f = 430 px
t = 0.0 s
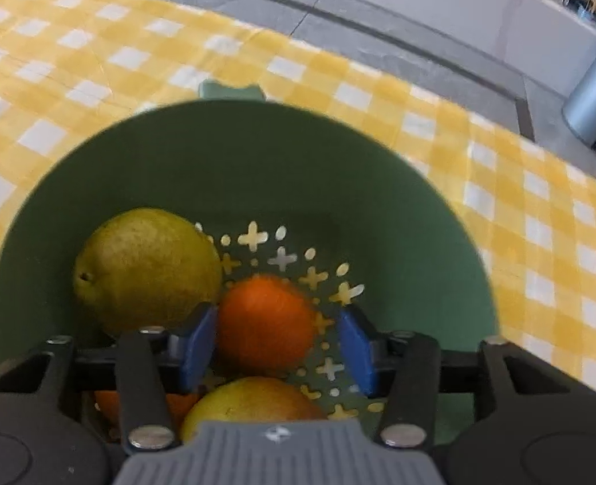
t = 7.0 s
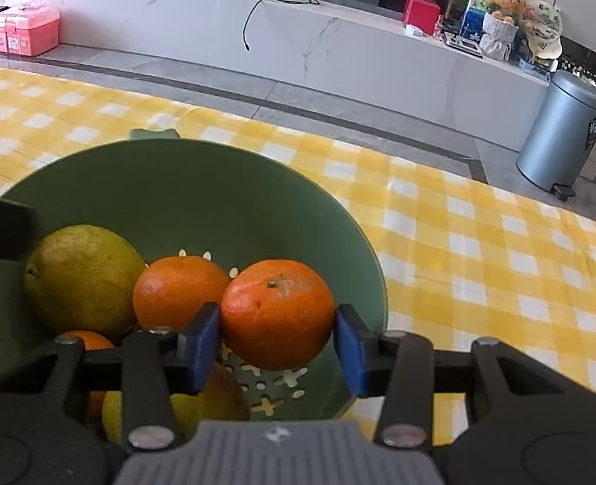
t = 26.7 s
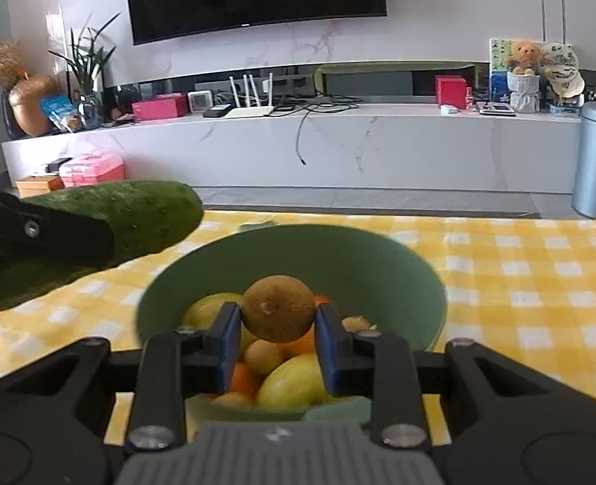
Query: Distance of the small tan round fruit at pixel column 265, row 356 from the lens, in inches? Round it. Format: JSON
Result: {"estimate_in": 10}
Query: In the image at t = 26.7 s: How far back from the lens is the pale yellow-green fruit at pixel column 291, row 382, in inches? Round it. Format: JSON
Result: {"estimate_in": 9}
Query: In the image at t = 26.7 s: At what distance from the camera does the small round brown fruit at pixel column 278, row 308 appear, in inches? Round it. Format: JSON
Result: {"estimate_in": 5}
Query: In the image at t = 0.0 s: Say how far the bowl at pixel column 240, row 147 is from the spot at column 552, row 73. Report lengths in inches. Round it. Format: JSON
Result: {"estimate_in": 62}
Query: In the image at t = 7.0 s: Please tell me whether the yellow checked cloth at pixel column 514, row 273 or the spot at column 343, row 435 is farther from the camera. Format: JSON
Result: {"estimate": "yellow checked cloth at pixel column 514, row 273"}
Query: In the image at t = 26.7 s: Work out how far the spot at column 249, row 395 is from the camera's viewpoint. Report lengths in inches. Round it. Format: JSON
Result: {"estimate_in": 10}
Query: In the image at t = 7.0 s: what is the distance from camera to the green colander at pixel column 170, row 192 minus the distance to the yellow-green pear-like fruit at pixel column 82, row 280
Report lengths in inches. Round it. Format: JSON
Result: {"estimate_in": 3}
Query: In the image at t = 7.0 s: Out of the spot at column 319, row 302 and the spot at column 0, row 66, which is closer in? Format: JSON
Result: {"estimate": "spot at column 319, row 302"}
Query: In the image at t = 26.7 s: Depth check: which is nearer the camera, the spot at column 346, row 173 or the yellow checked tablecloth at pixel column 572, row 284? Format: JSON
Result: {"estimate": "yellow checked tablecloth at pixel column 572, row 284"}
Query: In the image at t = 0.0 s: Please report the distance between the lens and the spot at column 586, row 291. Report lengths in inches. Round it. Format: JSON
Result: {"estimate_in": 11}
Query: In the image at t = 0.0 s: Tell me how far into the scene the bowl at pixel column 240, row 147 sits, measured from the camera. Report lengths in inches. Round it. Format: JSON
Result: {"estimate_in": 8}
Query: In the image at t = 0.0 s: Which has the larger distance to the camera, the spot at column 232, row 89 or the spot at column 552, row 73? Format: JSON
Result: {"estimate": "spot at column 552, row 73"}
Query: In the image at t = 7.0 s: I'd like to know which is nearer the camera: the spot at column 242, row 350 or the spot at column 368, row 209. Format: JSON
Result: {"estimate": "spot at column 242, row 350"}
